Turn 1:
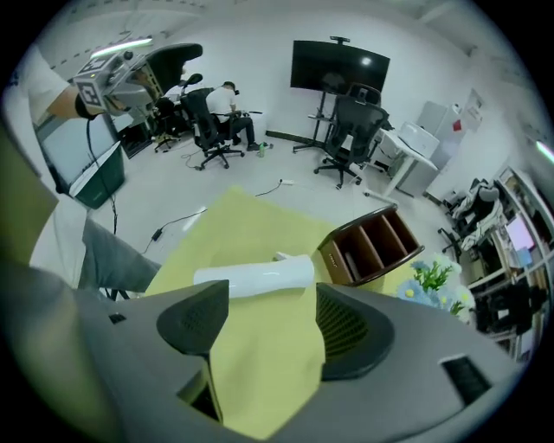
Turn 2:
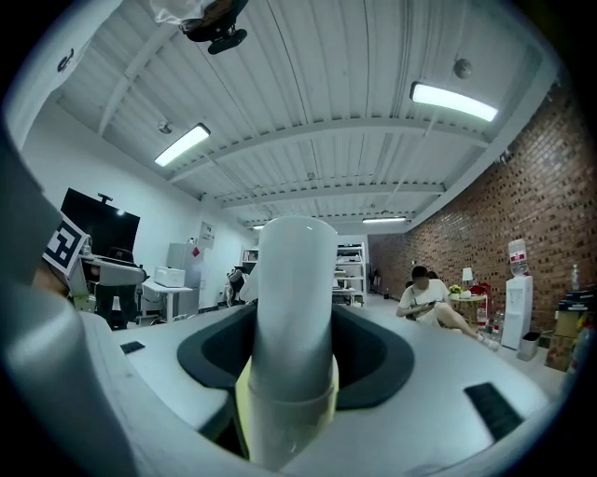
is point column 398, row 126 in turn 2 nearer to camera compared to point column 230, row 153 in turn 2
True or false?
true
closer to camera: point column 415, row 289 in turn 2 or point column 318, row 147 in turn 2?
point column 415, row 289 in turn 2
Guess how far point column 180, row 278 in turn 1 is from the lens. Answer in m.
0.224 metres
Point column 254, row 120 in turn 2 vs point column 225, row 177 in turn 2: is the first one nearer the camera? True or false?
true
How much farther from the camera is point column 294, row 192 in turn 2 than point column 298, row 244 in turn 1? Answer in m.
2.785 metres
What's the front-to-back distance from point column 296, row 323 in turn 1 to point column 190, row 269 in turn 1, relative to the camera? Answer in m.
0.044 metres
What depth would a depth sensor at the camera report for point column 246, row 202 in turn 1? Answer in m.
0.361 metres
